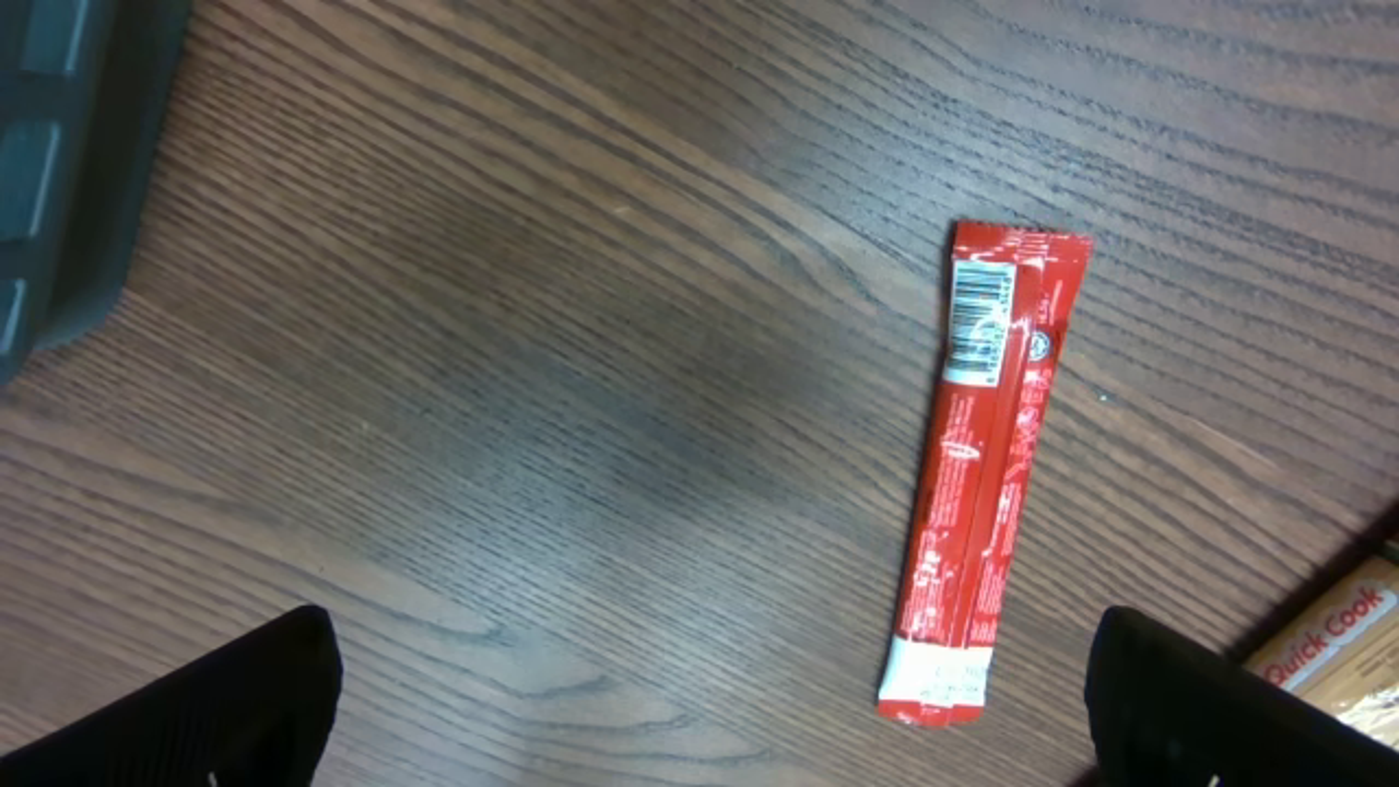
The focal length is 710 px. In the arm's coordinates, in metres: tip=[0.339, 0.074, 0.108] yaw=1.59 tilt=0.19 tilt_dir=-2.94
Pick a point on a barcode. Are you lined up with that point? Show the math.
Barcode: at (984, 280)
Spot straight below the gripper: (712, 403)
Gap right in the image ~ 0.072 m
Gap up in the image ~ 0.038 m
Image right, in the arm's axes = (cos(yaw), sin(yaw)) = (cos(1.59), sin(1.59)) = (-0.019, 1.000)
Image up, in the arm's axes = (-sin(yaw), cos(yaw)) = (-1.000, -0.019)
Move = gap right * image right + gap up * image up = 0.072 * (-0.019, 1.000) + 0.038 * (-1.000, -0.019) = (-0.039, 0.071) m
Target = tip + move = (0.339, 0.074) + (-0.039, 0.071) = (0.300, 0.145) m
Length of the move = sqrt((-0.039)**2 + 0.071**2) = 0.081 m
Lined up (within 0.02 m)? 0.081 >= 0.02, so no
